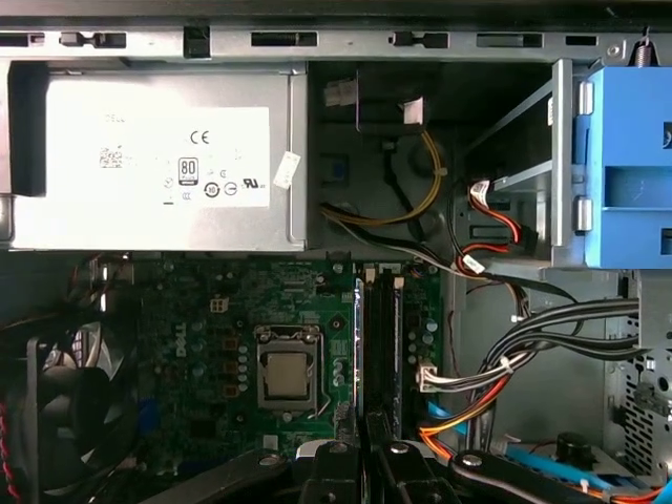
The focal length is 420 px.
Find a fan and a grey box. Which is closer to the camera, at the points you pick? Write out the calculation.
Fan: at (87, 410), depth ≈ 22.2 cm
Grey box: at (124, 128), depth ≈ 17.9 cm
Comparison: 17.9 < 22.2
Answer: grey box
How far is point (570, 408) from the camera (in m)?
0.342
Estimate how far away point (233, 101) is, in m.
0.178
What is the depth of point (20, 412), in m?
0.181
